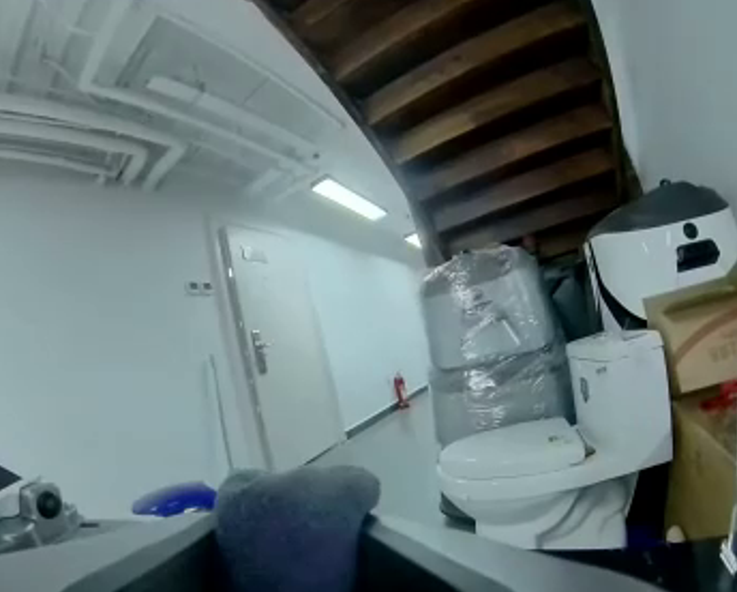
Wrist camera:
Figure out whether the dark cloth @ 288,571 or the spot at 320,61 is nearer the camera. the dark cloth @ 288,571
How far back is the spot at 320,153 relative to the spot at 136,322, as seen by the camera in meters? roughly 1.10 m
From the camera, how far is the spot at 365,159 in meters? roughly 2.97 m
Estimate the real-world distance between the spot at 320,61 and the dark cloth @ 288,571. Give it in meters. roughly 1.82 m
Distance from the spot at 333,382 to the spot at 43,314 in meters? roughly 2.31 m
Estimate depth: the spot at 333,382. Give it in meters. roughly 2.88 m
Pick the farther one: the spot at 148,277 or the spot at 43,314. the spot at 148,277
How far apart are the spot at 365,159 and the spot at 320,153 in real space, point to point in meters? roughly 0.49 m
